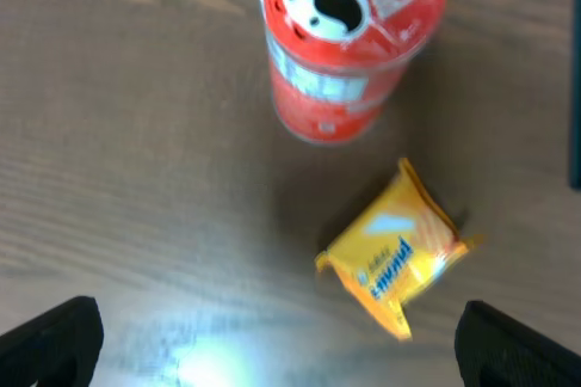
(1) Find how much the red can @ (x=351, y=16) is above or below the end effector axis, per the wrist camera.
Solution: Up: 6.4 centimetres.
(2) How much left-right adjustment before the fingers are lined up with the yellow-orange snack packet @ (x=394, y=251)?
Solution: Right: 6.1 centimetres.
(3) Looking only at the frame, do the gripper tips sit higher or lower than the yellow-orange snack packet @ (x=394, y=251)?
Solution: Lower.
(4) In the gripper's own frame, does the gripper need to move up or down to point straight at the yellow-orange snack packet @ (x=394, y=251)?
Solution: Down.
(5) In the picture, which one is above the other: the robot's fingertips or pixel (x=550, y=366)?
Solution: The robot's fingertips.
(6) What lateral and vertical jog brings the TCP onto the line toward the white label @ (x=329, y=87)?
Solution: Right: 2.2 centimetres, up: 3.8 centimetres.
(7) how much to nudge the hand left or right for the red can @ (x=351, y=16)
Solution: Right: 2.8 centimetres.
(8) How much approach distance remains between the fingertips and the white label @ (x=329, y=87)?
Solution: 8.6 centimetres.
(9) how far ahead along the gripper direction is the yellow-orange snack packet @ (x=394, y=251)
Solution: 9.1 centimetres.
